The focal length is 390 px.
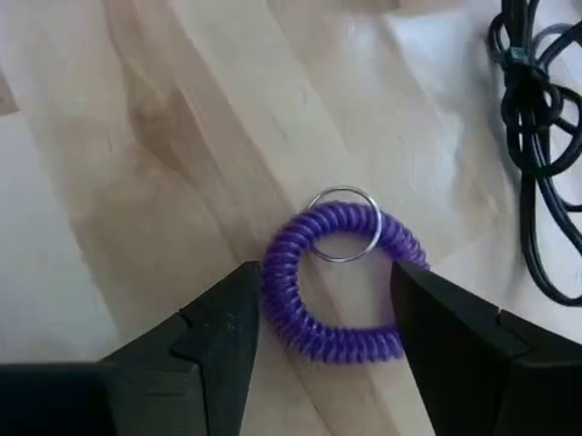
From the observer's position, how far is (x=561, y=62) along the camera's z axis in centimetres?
18.2

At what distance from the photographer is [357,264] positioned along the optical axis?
0.123 m

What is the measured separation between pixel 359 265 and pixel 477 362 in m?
0.058

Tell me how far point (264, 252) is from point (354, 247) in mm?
28

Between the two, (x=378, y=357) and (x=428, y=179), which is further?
(x=428, y=179)

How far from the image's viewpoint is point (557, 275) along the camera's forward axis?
0.143 m

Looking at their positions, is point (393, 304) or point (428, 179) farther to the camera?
point (428, 179)

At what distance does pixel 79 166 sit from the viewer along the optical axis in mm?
110

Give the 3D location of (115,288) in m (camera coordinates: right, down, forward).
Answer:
(-0.046, 0.019, 0.104)

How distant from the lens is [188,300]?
0.109 meters

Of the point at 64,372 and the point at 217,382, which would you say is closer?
the point at 64,372

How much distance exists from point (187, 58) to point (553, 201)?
137 millimetres

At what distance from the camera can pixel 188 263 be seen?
4.38 inches

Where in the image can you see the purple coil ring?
[335, 285]

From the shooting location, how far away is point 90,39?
121 mm

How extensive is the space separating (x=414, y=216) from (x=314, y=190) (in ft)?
0.121

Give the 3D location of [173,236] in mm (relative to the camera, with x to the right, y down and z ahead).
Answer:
(-33, 5, 112)

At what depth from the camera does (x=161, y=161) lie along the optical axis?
117 mm
